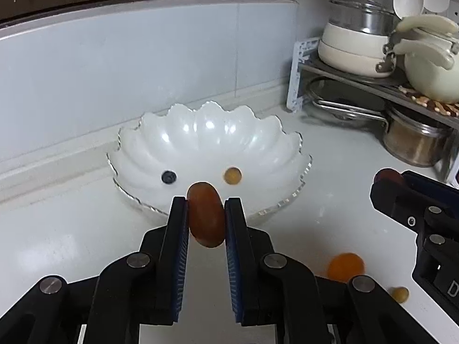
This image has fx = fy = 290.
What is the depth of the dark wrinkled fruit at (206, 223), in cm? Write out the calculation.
Actual span ≈ 2.8 cm
Endpoints: (204, 182), (208, 247)
Span in the image = sqrt((208 - 204)^2 + (247 - 182)^2) = 65 px
Distance = focal length * actual span / span in the image = 290 * 2.8 / 65 = 12.5 cm
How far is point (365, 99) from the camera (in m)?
0.600
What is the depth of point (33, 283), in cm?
26.8
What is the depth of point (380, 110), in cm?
52.5
